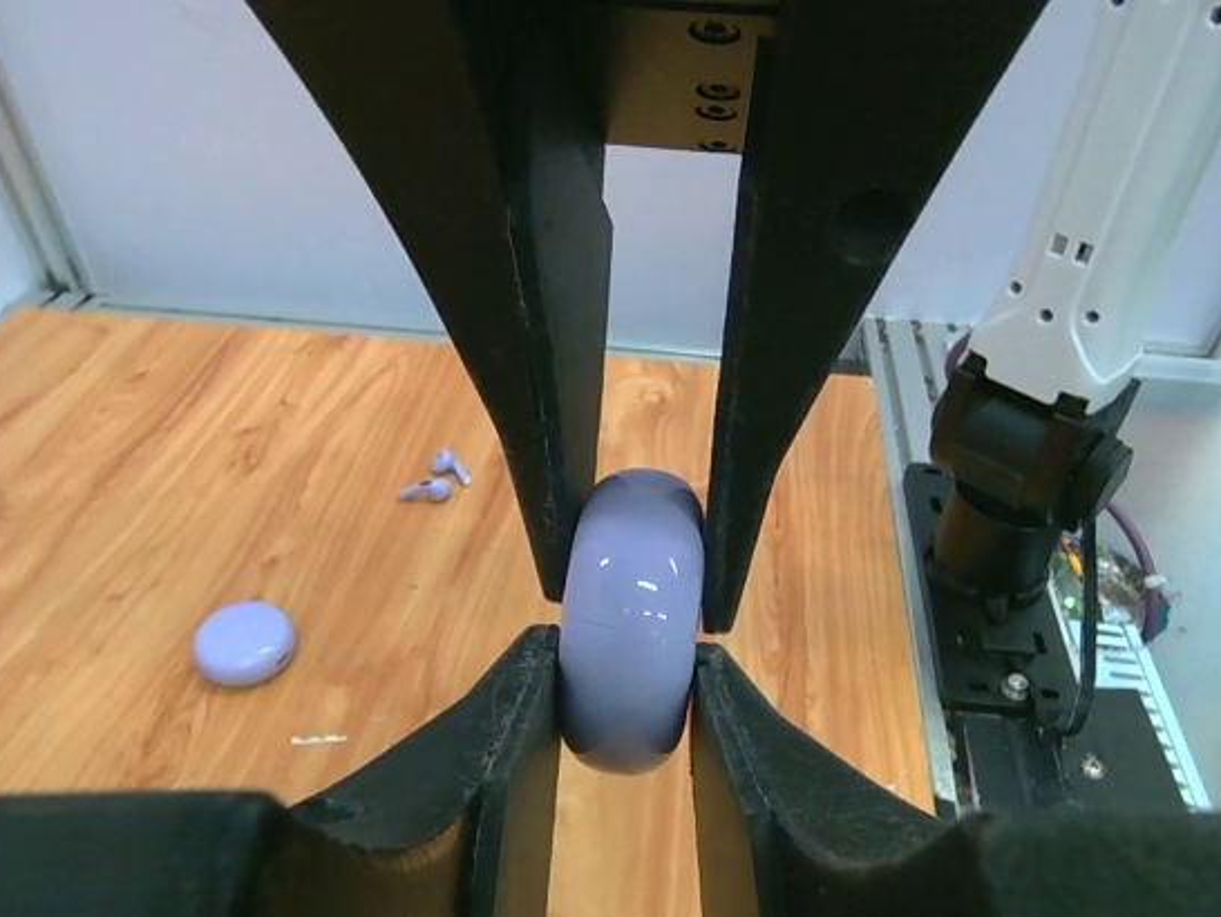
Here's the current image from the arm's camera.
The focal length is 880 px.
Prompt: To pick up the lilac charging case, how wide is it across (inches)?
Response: 0.8in

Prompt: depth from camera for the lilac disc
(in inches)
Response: 17.3in

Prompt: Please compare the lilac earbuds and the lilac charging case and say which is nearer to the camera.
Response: the lilac charging case

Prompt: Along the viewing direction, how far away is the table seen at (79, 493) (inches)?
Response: 21.7in

